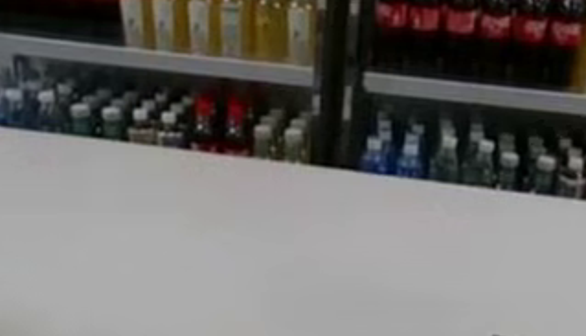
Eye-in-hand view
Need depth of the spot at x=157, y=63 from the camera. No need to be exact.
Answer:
Approximately 138 centimetres.
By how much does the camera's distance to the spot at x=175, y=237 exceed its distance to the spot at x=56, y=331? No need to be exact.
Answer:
Approximately 11 centimetres.
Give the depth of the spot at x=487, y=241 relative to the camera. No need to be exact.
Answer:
Approximately 50 centimetres.
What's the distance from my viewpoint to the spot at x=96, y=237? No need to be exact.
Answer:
Approximately 49 centimetres.
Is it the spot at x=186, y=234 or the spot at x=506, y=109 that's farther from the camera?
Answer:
The spot at x=506, y=109.
